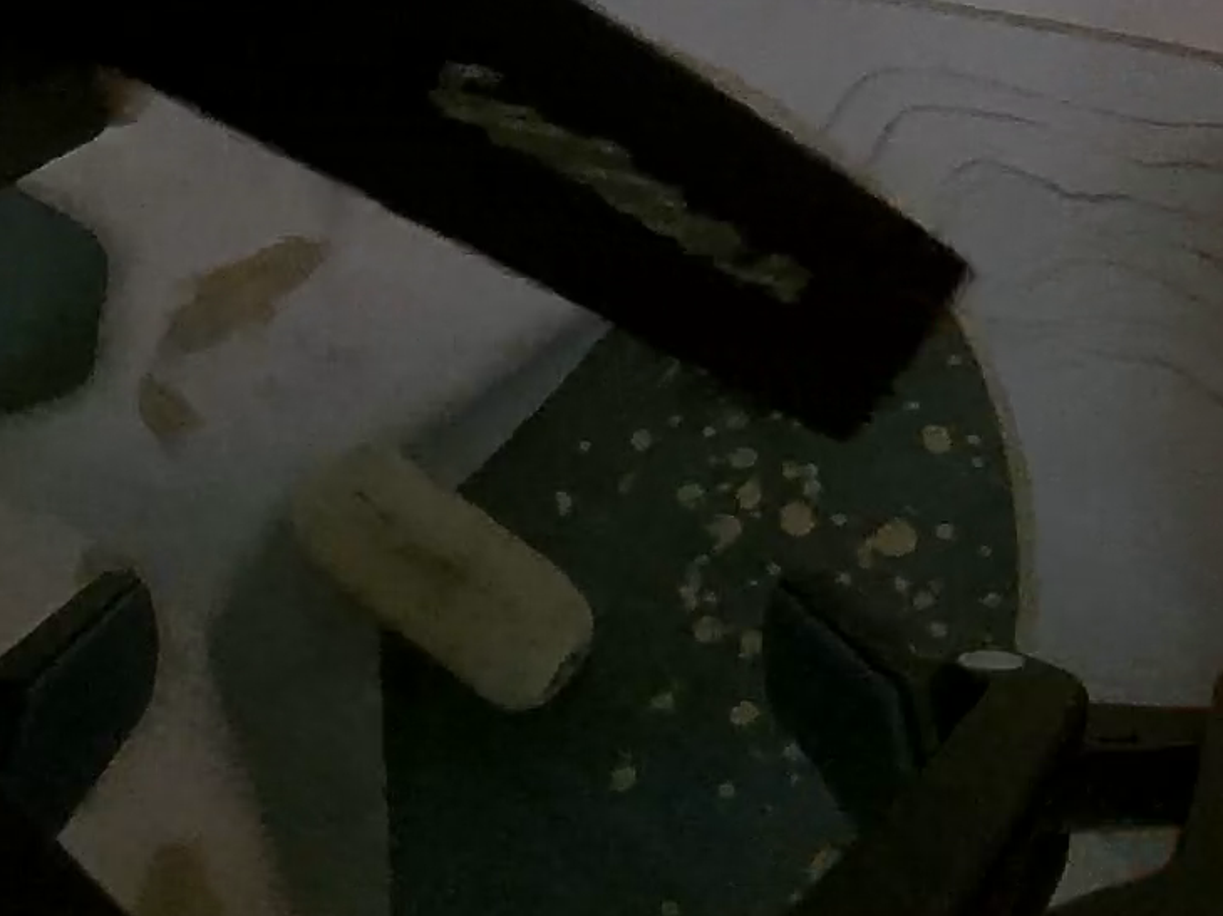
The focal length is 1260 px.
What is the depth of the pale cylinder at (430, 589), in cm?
19.2
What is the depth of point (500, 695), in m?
0.17
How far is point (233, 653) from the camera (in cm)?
18.7
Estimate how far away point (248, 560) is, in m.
0.20
